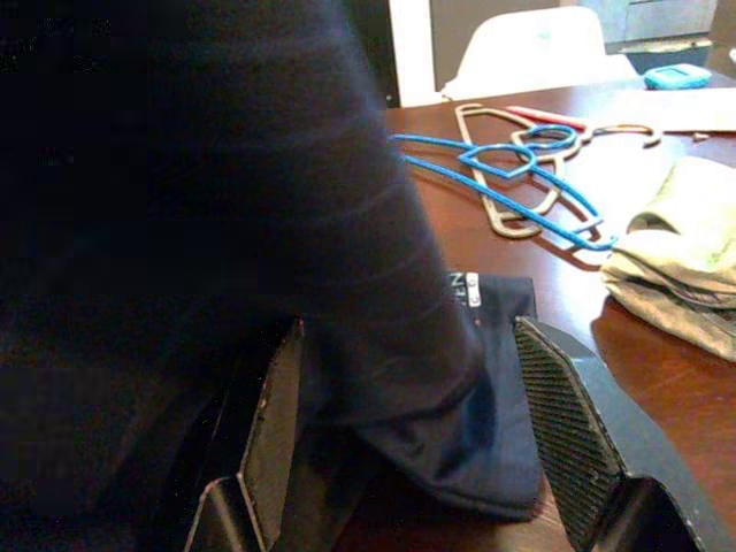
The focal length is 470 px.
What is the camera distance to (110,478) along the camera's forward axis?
9.6 cm

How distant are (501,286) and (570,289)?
2.44 inches

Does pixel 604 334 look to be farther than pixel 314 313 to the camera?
Yes

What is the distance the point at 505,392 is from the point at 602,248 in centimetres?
16.4

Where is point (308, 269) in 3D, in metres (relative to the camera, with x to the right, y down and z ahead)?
(-0.011, -0.001, 0.093)

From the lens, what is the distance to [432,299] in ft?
0.390

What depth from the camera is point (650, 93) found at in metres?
0.563

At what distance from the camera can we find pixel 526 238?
36.3 centimetres

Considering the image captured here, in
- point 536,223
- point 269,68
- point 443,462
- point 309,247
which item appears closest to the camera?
point 269,68

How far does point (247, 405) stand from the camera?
3.01 inches

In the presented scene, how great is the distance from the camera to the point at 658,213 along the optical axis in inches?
10.50

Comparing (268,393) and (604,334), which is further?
(604,334)

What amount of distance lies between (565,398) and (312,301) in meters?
0.053

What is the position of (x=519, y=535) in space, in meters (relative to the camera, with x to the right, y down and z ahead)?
(0.061, 0.103, 0.184)

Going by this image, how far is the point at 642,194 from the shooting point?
390 mm

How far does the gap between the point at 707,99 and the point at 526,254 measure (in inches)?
13.88

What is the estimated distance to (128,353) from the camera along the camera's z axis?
0.289 ft
